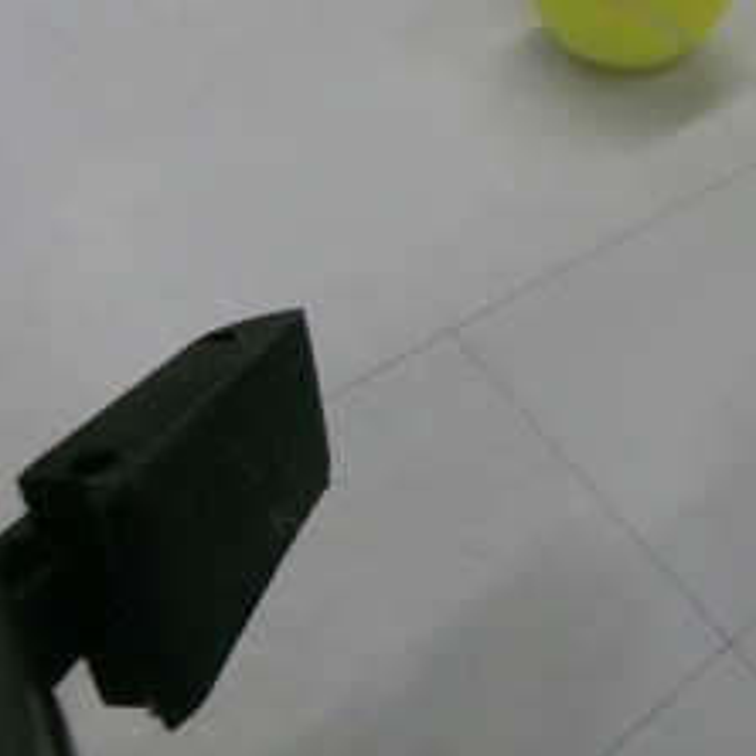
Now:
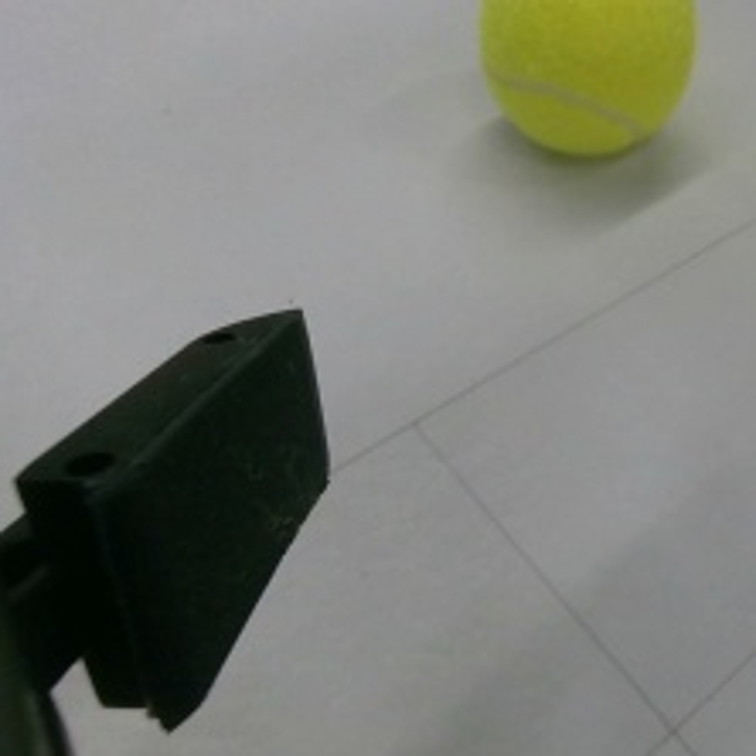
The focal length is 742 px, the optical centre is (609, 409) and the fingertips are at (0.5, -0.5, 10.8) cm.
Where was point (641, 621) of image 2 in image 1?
[693, 532]
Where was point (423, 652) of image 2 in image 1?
[468, 558]
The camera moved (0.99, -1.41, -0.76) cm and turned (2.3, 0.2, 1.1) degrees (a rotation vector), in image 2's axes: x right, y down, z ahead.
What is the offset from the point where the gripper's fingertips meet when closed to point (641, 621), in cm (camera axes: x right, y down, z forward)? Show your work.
Match in image 1: (693, 532)
Lens distortion: small
Corrected for the turn = (693, 532) rotated by (-2.3, -0.2, -1.1) degrees = (694, 561)
Shift in y = 561 - 621 = -60 px
Pixels from centre = 561 - 409 = 152 px
Depth = (focal length * move down - pixels from centre * move ahead) / shift = (742 * (-1.41) - 152 * (-0.76)) / (-60) = (-1046.22 - (-115.52)) / (-60) = -930.7 / (-60) = 15.5 cm
Right of the camera = (x - centre x) * depth / focal length = (641 - 609) * 15.5 / 742 = 0.7 cm
Down from the camera = (y - centre y) * depth / focal length = (621 - 409) * 15.5 / 742 = 4.4 cm
From the fingertips = (right, down, depth) - fingertips = (0.7, 4.4, 15.5) - (0.5, -0.5, 10.8) = (0.2, 4.9, 4.7) cm
Would closing now pinch that exact spot? no
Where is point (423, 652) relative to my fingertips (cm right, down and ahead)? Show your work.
Match in image 1: (468, 558)
Lens distortion: small
Corrected for the turn = (468, 558) rotated by (-2.3, -0.2, -1.1) degrees = (467, 592)
Shift in y = 592 - 652 = -60 px
Pixels from centre = 592 - 409 = 183 px
Depth = (focal length * move down - pixels from centre * move ahead) / shift = (742 * (-1.41) - 183 * (-0.76)) / (-60) = (-1046.22 - (-139.08)) / (-60) = -907.14 / (-60) = 15.1 cm
Right of the camera = (x - centre x) * depth / focal length = (423 - 609) * 15.1 / 742 = -3.8 cm
Down from the camera = (y - centre y) * depth / focal length = (652 - 409) * 15.1 / 742 = 4.9 cm
From the fingertips = (right, down, depth) - fingertips = (-3.8, 4.9, 15.1) - (0.5, -0.5, 10.8) = (-4.3, 5.4, 4.3) cm
Would closing now pinch that exact spot? no
